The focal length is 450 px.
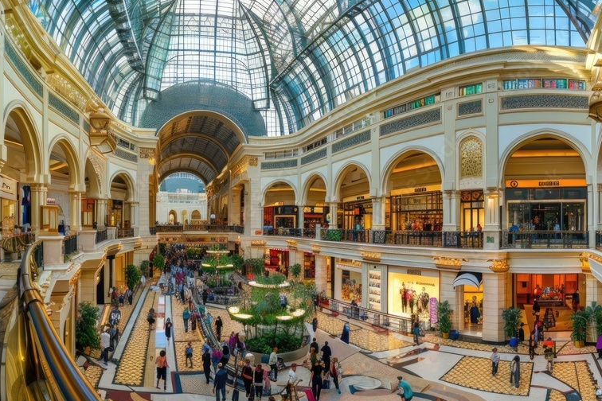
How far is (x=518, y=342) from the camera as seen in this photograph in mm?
16215

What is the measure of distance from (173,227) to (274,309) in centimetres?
2524

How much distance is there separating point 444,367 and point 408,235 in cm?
642

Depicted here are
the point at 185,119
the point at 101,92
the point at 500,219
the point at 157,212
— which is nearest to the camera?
the point at 500,219

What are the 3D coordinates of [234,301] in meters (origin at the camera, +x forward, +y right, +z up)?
(24.11, -3.53, -5.39)

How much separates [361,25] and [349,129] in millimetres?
5493

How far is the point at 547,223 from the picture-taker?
1934 cm

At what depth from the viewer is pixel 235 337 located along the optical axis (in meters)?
15.3

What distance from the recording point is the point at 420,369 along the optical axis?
13715 mm

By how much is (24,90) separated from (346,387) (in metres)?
12.2

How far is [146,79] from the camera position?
3411cm

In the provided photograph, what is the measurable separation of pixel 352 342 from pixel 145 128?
24523 mm

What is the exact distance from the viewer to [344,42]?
2581 centimetres

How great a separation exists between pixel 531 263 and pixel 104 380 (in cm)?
1503

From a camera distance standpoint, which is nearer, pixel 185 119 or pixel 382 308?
pixel 382 308

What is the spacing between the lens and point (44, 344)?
4.66ft

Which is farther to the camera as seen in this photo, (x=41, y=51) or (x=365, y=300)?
(x=365, y=300)

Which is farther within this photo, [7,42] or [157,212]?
[157,212]

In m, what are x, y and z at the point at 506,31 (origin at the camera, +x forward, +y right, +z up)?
(17.87, 8.37, 6.87)

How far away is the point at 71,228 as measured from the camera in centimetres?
1951

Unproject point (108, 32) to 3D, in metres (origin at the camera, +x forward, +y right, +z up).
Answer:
(24.27, -10.07, 8.84)

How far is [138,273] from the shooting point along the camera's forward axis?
27.8 m

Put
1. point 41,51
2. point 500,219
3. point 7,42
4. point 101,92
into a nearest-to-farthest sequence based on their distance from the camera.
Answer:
point 7,42 < point 41,51 < point 500,219 < point 101,92
